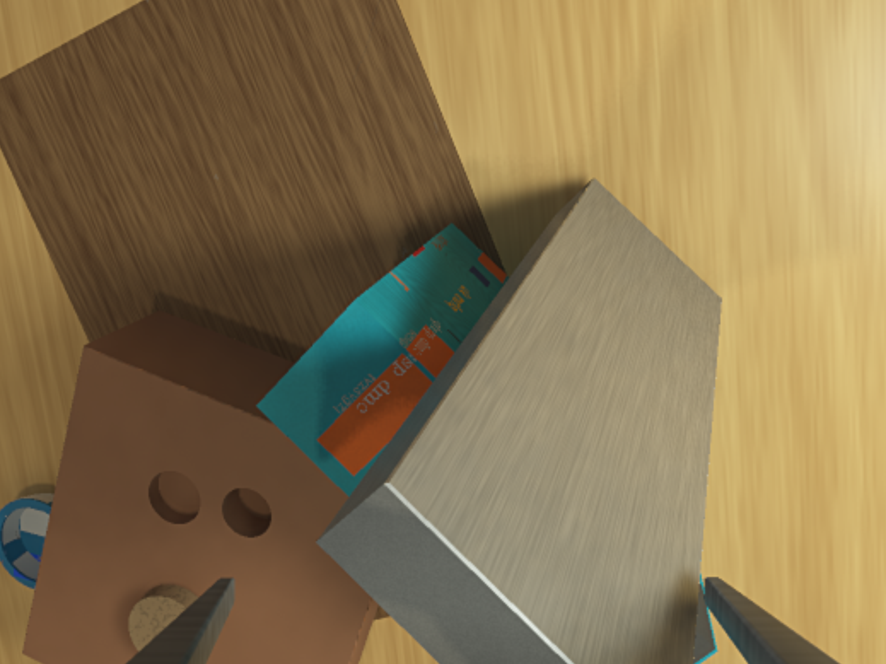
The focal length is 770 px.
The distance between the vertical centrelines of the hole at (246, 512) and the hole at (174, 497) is 3.2 cm.
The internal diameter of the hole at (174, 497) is 2.4 cm.
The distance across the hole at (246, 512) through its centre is 2.2 cm.
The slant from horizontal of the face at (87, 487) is 0 degrees.
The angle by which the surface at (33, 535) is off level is 0 degrees.
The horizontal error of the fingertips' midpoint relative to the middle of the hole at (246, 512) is 12.4 cm.
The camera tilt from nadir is 20 degrees.
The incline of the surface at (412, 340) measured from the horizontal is 89 degrees.
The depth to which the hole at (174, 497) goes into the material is 0.8 cm.
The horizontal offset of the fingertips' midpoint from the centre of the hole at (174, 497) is 15.2 cm.
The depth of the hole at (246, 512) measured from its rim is 1.5 cm.
